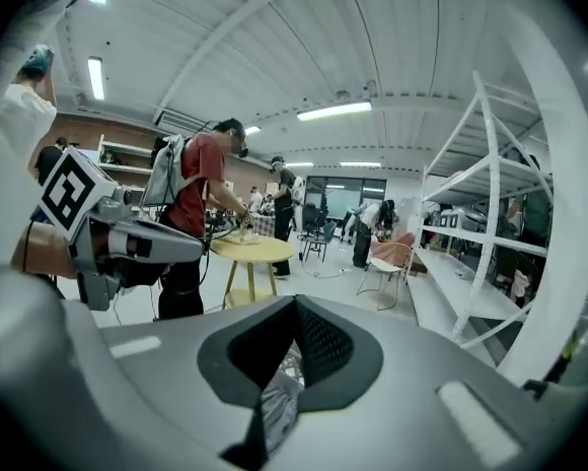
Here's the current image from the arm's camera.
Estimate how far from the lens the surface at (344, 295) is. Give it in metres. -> 1.87
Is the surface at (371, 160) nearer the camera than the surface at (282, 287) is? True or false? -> false
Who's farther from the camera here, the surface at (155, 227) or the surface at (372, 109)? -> surface at (372, 109)
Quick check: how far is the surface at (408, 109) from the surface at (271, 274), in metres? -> 2.81
